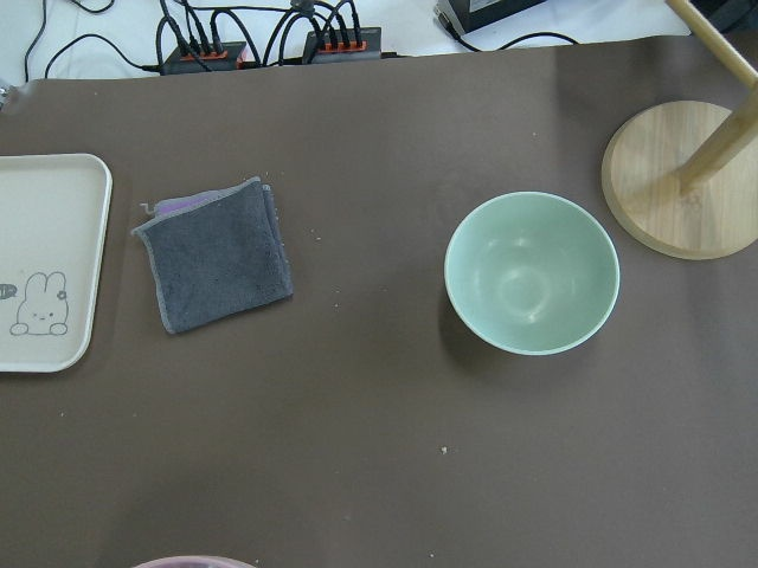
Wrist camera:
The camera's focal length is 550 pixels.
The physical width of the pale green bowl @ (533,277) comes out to 13.4 cm.
